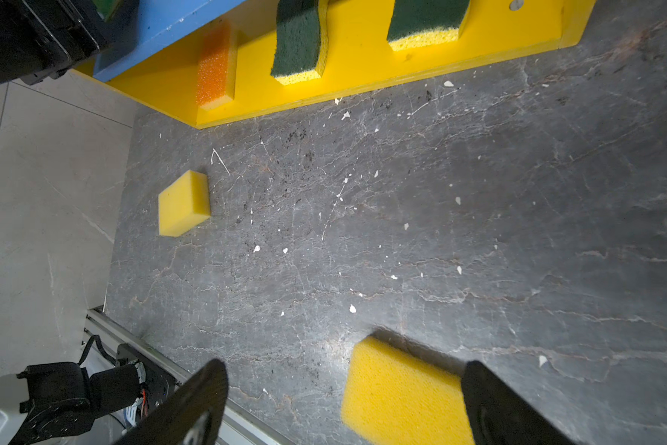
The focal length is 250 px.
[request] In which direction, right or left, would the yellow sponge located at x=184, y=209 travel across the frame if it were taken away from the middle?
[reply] left
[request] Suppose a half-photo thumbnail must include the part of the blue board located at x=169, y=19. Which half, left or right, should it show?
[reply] left
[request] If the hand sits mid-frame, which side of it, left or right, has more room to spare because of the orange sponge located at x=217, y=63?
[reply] right
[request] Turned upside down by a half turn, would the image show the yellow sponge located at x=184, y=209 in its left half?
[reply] no
